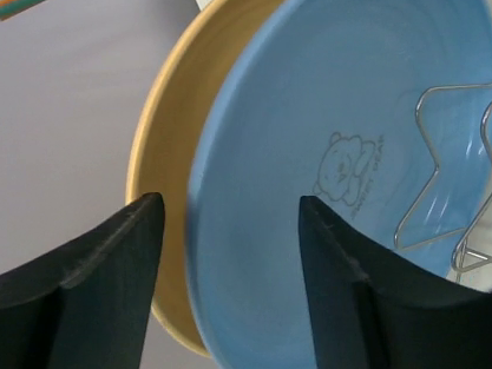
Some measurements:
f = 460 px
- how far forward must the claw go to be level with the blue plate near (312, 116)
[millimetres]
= 51
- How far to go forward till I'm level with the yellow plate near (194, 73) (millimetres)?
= 41
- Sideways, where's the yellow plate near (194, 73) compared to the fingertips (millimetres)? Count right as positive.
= -13
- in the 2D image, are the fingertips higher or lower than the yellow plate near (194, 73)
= lower
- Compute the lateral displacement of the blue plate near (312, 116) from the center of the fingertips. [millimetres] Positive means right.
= 32
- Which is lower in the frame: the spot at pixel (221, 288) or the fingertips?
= the spot at pixel (221, 288)
